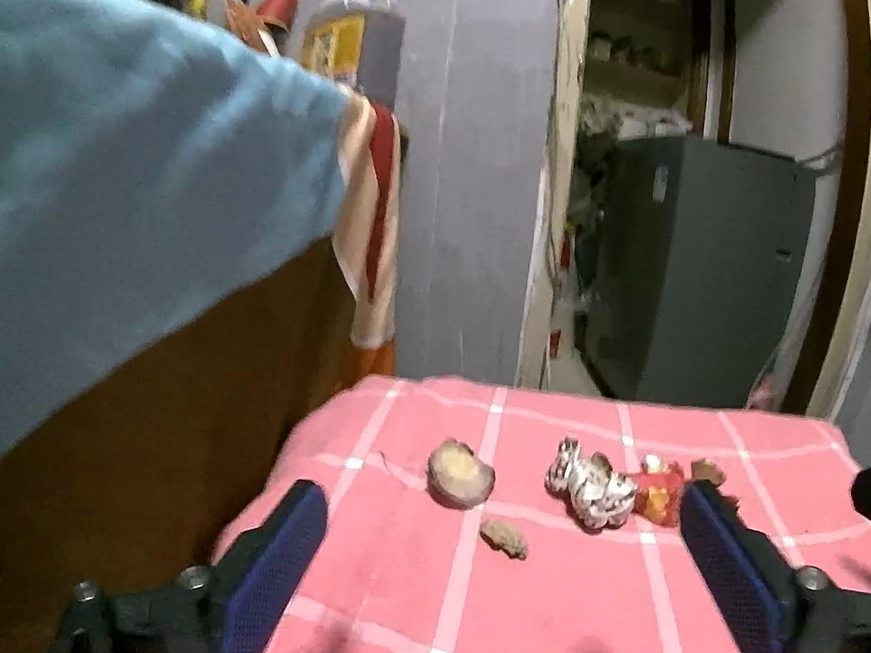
The round peel at (460, 473): how wide? [inches] Tell me briefly.
Something like 1.6 inches.
Determine whether the small brown crumb at (505, 537) or the pink checked cloth at (497, 630) is closer to the camera. Tell me briefly.
The pink checked cloth.
How far off is the round peel at (460, 473) from the small brown crumb at (505, 537)? [inches] Tell me briefly.
Somewhere around 1.8 inches.
